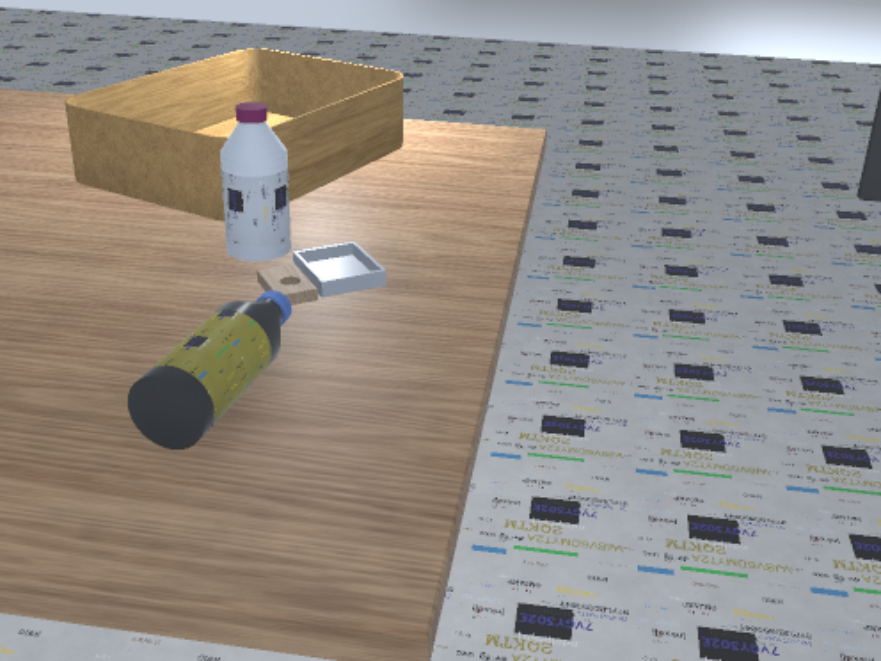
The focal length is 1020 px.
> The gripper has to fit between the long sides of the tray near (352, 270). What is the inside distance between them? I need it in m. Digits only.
0.059
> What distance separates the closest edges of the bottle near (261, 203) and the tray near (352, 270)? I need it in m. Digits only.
0.027
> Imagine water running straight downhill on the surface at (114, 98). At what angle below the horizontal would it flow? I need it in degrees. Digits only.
90
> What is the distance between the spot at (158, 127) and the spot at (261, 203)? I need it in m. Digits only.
0.196
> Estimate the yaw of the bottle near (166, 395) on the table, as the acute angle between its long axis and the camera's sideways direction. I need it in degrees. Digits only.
73
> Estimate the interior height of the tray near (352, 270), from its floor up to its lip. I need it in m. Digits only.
0.013
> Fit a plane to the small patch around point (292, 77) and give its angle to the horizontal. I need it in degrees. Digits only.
90
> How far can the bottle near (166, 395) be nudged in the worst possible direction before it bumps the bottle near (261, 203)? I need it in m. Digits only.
0.157
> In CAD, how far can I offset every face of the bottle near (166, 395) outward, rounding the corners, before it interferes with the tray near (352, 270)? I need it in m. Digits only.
0.085
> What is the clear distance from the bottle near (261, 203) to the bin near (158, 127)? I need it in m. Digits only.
0.047
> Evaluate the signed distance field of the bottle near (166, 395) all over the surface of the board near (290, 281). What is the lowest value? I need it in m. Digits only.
0.054
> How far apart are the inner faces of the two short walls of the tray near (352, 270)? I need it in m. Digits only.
0.070
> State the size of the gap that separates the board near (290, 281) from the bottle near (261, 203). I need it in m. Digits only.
0.043
